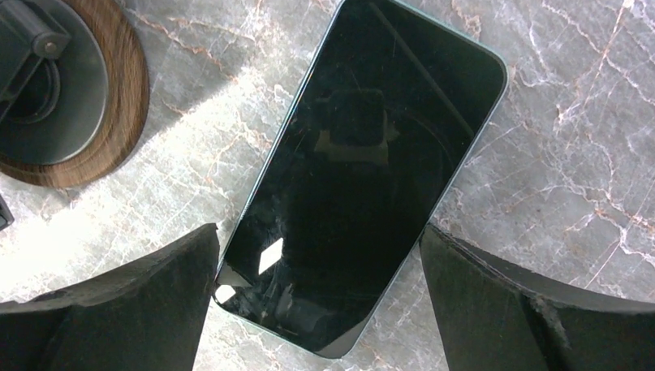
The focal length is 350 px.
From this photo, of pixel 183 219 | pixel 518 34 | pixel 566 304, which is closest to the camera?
pixel 566 304

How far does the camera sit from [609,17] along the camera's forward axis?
132 millimetres

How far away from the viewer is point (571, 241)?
15.0 centimetres

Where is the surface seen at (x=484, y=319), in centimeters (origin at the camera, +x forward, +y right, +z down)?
(9.1, 4.1, 3.5)

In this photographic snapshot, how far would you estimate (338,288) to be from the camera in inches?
6.06

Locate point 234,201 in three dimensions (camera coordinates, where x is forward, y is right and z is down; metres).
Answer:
(0.157, -0.042, 0.007)

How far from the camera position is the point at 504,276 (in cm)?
8.9

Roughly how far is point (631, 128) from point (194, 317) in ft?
0.592

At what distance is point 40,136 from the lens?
0.473ft

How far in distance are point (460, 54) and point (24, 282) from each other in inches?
9.03

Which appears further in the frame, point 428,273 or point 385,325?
point 385,325

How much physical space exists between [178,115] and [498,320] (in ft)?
0.457

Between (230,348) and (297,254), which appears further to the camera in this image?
(230,348)

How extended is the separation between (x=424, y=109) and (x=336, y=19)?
4.8 cm

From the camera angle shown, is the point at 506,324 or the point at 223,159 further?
the point at 223,159

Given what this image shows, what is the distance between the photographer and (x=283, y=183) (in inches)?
5.77

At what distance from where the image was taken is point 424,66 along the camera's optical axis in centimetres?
13.4

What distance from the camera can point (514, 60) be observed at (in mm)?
137

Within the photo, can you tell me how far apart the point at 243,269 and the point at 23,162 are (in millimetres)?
106

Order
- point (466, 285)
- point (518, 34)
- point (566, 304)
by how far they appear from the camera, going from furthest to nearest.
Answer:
point (518, 34) → point (466, 285) → point (566, 304)

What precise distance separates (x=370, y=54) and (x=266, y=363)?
15.2 centimetres

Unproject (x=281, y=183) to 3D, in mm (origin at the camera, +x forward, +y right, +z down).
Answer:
(147, -19, -1)

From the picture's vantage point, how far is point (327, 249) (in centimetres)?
15.1
